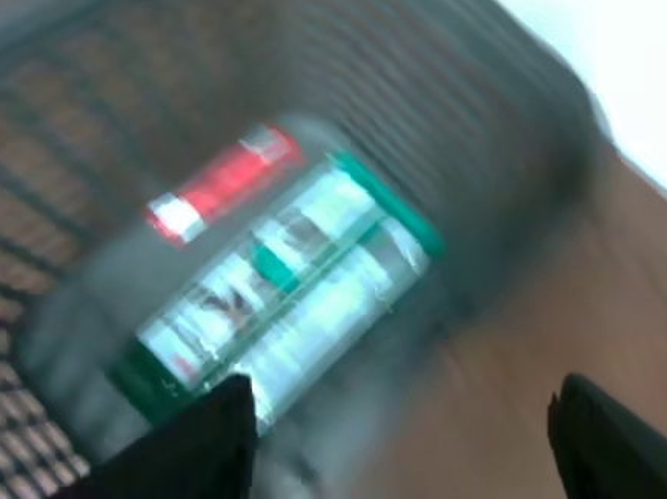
Straight-line range from the fingertips to the green box located at (292, 292): 0.39 metres.
Taken left-right from the claw, the red box located at (223, 186) is located 0.18 metres to the left.
The axial distance from the jaws to the red box located at (223, 186) is 0.39 metres.
